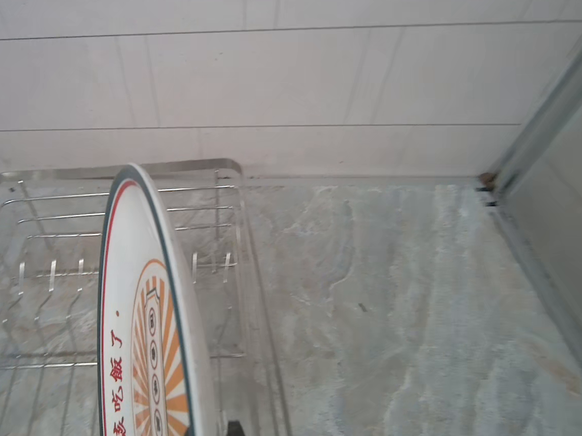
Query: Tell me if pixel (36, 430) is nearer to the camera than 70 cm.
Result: yes
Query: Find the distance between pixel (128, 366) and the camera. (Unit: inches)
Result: 6.8 in
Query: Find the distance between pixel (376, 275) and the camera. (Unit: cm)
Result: 46.7 cm
